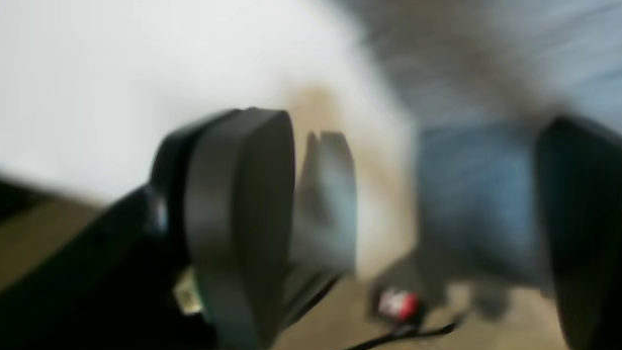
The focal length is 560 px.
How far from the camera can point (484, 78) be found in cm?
14.2

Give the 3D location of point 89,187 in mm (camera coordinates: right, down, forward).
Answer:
(-73, 5, 203)

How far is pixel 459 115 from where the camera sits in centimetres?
14.8

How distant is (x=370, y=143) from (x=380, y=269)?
0.135ft

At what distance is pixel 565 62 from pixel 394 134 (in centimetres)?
5.0

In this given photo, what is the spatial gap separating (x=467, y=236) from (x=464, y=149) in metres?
0.027

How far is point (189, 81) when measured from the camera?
17.6cm

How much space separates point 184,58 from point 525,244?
11.4cm

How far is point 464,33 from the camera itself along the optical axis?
14.1 cm

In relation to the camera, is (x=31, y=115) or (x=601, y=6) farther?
(x=31, y=115)

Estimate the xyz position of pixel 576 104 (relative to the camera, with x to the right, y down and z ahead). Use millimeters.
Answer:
(68, -18, 134)

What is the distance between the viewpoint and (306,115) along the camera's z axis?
0.165 metres

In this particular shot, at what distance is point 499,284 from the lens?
16.0 cm

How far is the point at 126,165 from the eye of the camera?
194mm

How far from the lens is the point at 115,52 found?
18.2cm

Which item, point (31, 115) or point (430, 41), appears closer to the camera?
point (430, 41)

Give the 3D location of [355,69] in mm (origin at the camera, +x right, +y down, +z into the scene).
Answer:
(13, -29, 156)

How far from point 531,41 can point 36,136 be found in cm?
16.2

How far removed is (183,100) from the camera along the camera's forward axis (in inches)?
7.01

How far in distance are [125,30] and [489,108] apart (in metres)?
0.109
